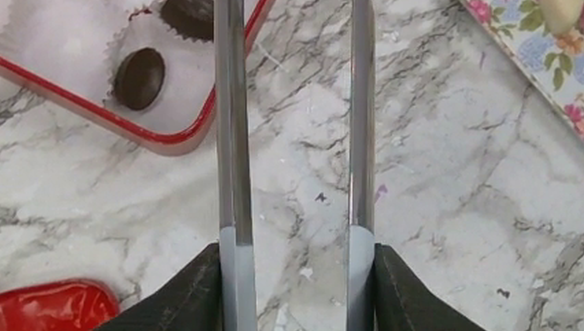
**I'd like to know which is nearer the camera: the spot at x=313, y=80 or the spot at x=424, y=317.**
The spot at x=424, y=317.

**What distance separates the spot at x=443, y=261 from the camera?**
37.6 centimetres.

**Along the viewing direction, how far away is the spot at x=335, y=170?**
37.2 centimetres.

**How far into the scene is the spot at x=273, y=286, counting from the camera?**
35.9 centimetres.

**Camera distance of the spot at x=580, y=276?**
38.9 centimetres.

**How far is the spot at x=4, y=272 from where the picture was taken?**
33.9 centimetres.

